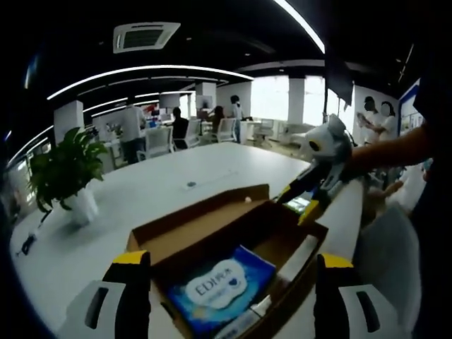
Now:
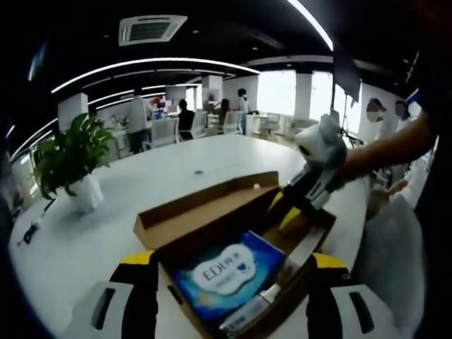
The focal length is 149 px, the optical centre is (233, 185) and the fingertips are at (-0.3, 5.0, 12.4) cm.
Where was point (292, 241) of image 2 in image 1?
[283, 255]
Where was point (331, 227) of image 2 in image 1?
[324, 238]
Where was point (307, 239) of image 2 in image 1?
[299, 252]
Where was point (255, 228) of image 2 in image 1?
[246, 243]
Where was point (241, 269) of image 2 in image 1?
[232, 284]
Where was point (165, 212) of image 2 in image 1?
[159, 228]
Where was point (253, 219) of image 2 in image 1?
[244, 233]
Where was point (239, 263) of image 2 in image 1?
[230, 278]
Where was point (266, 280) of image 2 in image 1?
[257, 294]
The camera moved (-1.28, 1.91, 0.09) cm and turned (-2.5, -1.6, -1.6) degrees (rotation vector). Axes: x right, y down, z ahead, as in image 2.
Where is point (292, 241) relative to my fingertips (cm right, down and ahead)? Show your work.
Same point in image 1: (283, 255)
Lens distortion: too large to triangulate
Depth by eye ≈ 29.3 cm
Right of the camera ≈ 12.7 cm
Down from the camera ≈ 12.4 cm
Offset = (right, down, depth) - fingertips = (12.7, 12.4, 29.3) - (-0.3, 5.0, 12.4) = (13.0, 7.4, 16.9) cm
Would the fingertips close on that exact spot? no
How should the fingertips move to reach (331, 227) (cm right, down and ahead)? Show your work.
Same point in image 1: (324, 238)
Lens distortion: too large to triangulate
Depth by eye ≈ 23.8 cm
Right of the camera ≈ 19.1 cm
Down from the camera ≈ 8.1 cm
Offset = (right, down, depth) - fingertips = (19.1, 8.1, 23.8) - (-0.3, 5.0, 12.4) = (19.4, 3.1, 11.4) cm
Would the fingertips close on that exact spot? no
